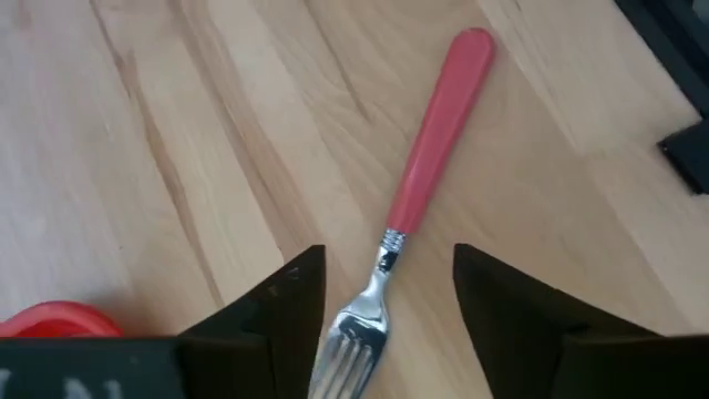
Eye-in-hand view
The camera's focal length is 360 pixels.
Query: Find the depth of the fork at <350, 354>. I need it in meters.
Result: about 0.173 m
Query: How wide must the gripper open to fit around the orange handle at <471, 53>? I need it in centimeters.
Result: about 1.8 cm
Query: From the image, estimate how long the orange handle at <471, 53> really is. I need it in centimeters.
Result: about 9.9 cm
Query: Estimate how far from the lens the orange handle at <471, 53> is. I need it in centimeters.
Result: about 16.3 cm
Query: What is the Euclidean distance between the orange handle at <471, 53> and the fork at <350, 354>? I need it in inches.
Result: about 6.0 in
